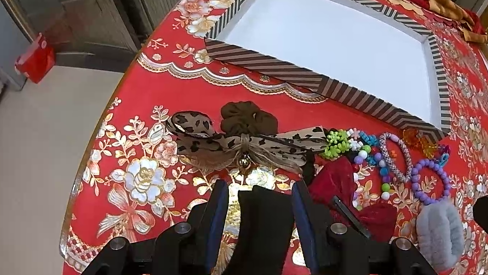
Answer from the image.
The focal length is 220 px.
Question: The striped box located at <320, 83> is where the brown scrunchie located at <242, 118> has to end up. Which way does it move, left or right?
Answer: Right.

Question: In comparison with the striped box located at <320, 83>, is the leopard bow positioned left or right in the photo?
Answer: Left.

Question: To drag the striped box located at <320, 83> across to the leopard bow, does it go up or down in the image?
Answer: Down.

